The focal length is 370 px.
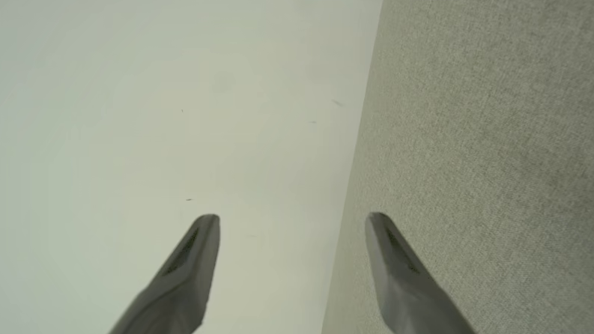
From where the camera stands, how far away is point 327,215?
66.4 cm

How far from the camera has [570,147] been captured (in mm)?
135

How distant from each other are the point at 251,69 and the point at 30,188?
0.436 m

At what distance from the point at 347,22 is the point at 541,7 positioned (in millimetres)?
387

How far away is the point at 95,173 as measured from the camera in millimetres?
612

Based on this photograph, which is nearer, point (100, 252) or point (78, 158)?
point (78, 158)

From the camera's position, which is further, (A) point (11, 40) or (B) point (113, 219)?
(B) point (113, 219)

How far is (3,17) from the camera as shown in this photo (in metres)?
0.495

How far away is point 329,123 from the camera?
0.581 meters

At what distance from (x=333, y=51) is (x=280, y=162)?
0.634 feet

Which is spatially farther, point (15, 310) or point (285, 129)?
point (15, 310)

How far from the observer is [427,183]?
9.22 inches

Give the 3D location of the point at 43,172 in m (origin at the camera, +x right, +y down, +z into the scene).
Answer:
(-0.422, 0.010, 0.609)

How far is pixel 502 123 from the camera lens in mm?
170

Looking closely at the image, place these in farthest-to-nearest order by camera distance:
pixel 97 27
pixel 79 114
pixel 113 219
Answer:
pixel 113 219
pixel 79 114
pixel 97 27

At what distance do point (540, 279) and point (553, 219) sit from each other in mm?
27

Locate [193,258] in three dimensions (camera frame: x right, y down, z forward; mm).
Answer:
(-25, 22, 89)

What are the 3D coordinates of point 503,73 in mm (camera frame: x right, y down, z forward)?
(96, -43, 170)

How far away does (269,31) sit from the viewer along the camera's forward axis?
1.687 ft

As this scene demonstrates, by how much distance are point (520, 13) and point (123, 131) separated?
557 mm

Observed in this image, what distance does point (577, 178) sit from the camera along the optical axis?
131 mm

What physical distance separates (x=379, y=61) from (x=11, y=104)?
0.544m

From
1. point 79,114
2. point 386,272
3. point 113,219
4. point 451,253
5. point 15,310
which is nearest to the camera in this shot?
point 386,272
